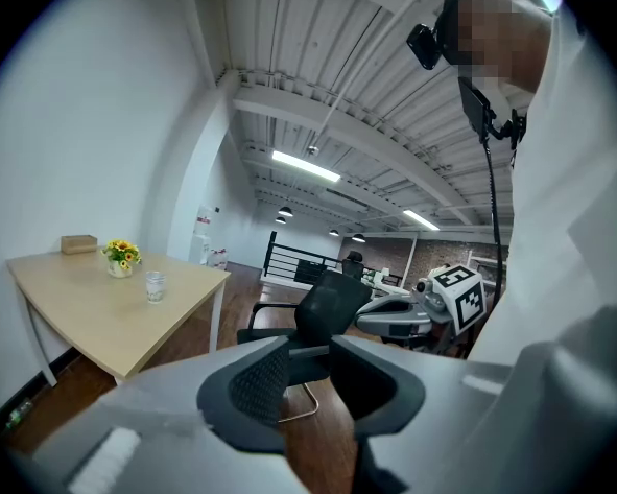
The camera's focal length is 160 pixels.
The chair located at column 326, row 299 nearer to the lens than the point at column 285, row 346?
nope
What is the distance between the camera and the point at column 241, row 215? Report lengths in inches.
The point at column 241, row 215 sits about 155.8 in away.
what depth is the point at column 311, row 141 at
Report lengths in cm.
It's roughly 241.4 cm from the lens.
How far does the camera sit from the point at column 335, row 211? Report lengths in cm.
Close to 442.5 cm.
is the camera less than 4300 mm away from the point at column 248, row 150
yep
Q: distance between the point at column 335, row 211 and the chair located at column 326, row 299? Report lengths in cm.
roughly 379.8 cm
